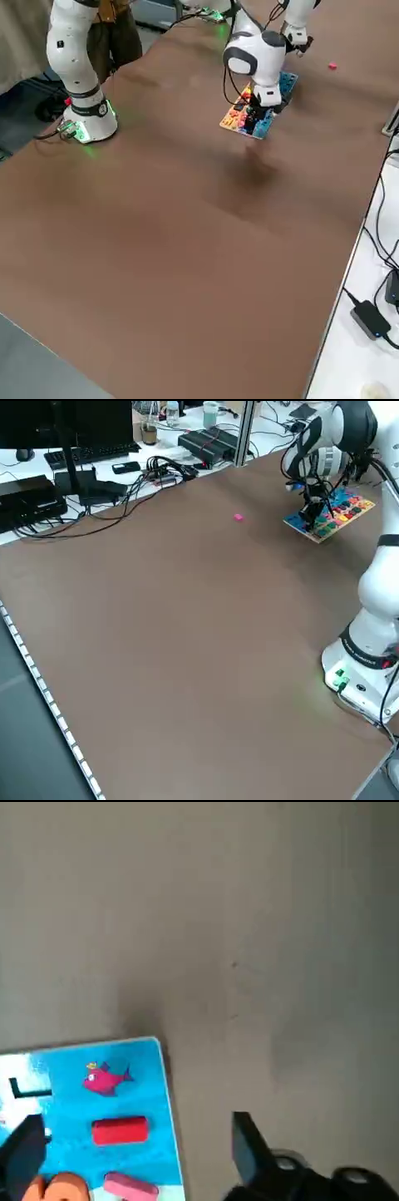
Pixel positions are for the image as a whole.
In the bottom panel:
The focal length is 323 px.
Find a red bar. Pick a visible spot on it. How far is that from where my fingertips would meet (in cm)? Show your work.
Where the fingertips would meet: pixel (141, 1115), depth ≈ 15.6 cm
Red bar: pixel (119, 1129), depth ≈ 18.5 cm
Forward = object depth - fingertip depth = 18.5 - 15.6 = 2.9 cm
Right of the fingertips ≈ -1.4 cm
Down from the fingertips ≈ 1.8 cm
Straight-line distance = √(forward² + right² + down²) = √(2.9² + (-1.4)² + 1.8²) = 3.7 cm
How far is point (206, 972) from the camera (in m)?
0.175
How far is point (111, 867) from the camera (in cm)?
16.8
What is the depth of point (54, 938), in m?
0.176
